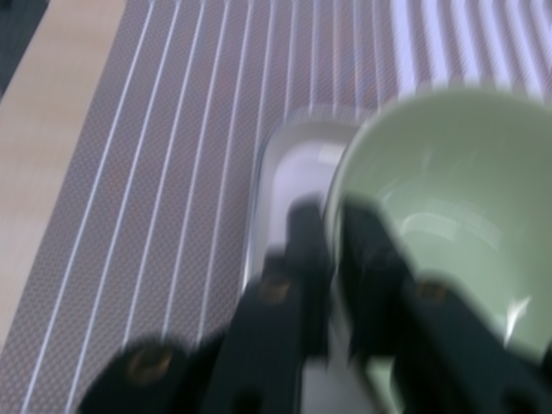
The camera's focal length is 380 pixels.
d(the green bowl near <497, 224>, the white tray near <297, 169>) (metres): 0.098
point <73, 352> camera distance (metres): 0.132
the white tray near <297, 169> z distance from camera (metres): 0.172
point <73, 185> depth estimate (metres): 0.155
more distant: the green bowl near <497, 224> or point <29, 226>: green bowl near <497, 224>
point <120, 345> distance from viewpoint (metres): 0.135
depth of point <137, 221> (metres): 0.153
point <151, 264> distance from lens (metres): 0.147
